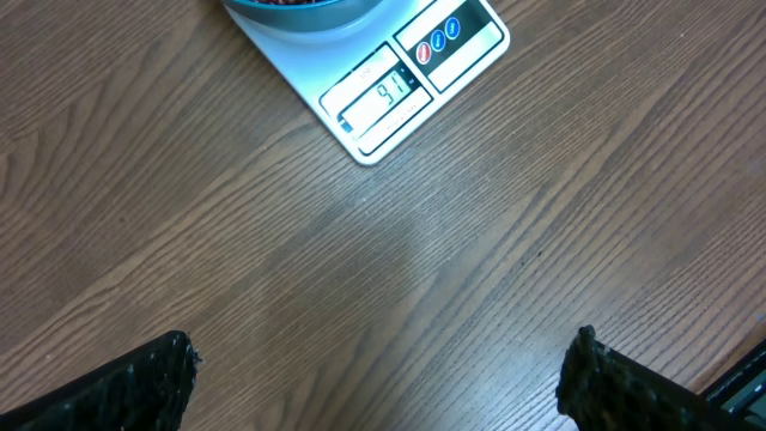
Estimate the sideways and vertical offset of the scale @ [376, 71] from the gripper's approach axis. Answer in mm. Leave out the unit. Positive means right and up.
(-6, 42)
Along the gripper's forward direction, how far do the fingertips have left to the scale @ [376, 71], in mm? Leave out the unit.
233
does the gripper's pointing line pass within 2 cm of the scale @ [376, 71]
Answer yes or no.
No.
